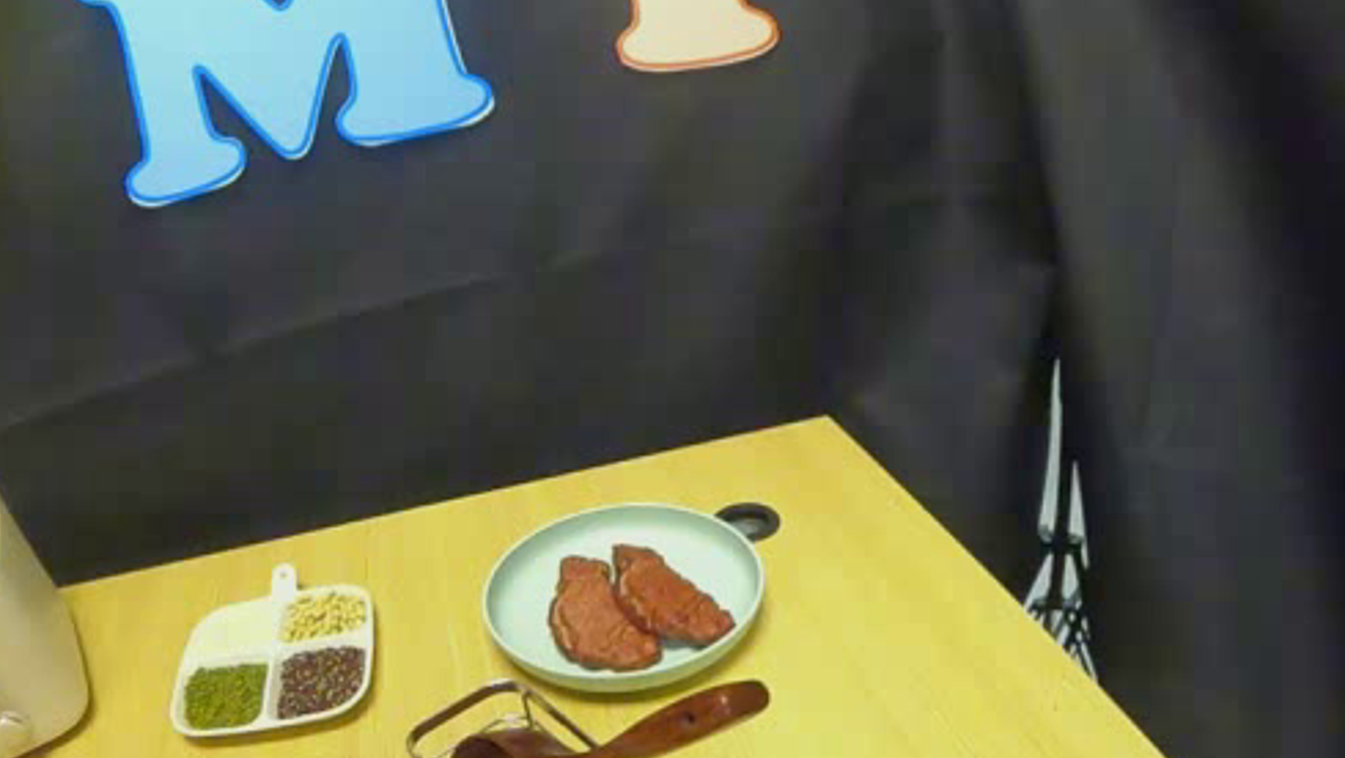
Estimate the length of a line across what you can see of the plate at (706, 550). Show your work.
Actual span ≈ 20.3 cm
Edge pixels: (484, 598), (764, 598)
Span in the image = 764 − 484 = 280 px
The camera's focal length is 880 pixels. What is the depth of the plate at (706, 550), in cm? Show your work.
Distance from the camera = focal length × actual span ÷ span in the image = 880 × 20.3 ÷ 280 = 63.8 cm
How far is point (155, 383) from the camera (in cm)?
75.5
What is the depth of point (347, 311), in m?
0.768
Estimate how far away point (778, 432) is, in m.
0.819
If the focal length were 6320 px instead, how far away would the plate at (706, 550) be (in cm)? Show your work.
Distance from the camera = focal length × actual span ÷ span in the image = 6320 × 20.3 ÷ 280 = 458.2 cm
